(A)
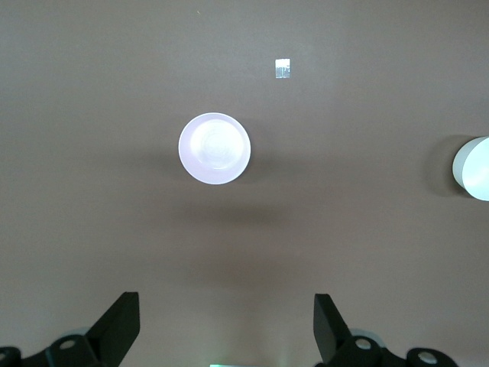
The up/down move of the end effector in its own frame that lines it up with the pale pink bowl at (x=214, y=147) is 9.9cm up.
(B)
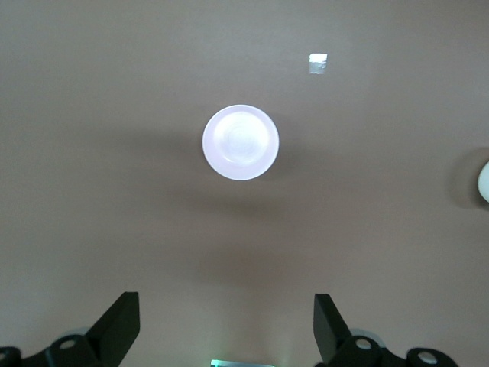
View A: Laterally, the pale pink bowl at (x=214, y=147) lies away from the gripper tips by 4.9cm left.
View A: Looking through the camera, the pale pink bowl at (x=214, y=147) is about 53.6cm away.
